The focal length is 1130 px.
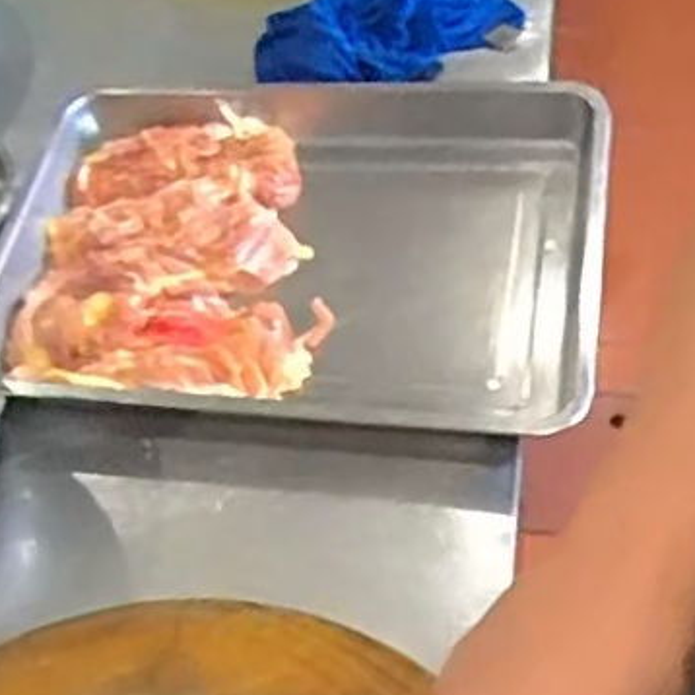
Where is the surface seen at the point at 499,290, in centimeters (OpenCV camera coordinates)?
(12.4, -4.6, 91.8)

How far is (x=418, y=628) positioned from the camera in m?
0.774

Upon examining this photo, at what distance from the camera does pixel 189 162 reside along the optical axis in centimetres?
100.7

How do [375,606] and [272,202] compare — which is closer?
[375,606]

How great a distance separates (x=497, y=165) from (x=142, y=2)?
47.4 cm

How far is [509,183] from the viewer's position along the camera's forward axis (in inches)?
38.06

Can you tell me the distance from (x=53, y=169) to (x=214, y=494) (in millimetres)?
379

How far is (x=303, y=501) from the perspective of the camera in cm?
80.9

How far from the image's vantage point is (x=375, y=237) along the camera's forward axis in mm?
957

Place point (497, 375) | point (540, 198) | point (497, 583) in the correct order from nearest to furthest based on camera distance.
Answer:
point (497, 583)
point (497, 375)
point (540, 198)

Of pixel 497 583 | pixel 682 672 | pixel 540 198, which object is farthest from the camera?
pixel 540 198

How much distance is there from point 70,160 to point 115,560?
0.397 meters

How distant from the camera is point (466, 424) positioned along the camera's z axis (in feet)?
2.550

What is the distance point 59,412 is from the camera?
0.893m

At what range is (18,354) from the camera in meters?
0.914

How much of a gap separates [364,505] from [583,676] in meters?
0.438

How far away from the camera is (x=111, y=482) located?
849 millimetres

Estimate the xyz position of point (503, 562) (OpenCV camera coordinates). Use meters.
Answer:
(0.109, 0.149, 0.775)

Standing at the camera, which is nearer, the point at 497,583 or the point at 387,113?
the point at 497,583

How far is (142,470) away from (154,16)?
586 mm

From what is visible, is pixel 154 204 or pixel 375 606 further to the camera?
pixel 154 204

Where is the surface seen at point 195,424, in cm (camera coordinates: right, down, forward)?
(-11.6, 5.9, 86.9)

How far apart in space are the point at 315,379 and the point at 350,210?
178 mm
